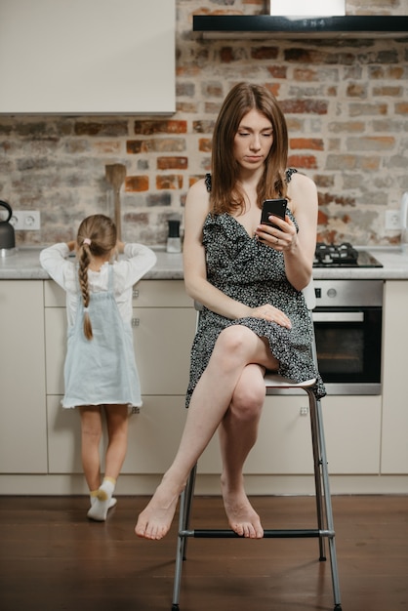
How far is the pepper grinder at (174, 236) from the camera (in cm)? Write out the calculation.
Opposite edges: (173, 219), (173, 253)
Physical size ≈ 14.8 cm
Apparent size = 253 - 219 = 34 px
Focal length ≈ 890 px
Distance from the camera = focal length · physical size / apparent size = 890 · 14.8 / 34 = 387.4 cm
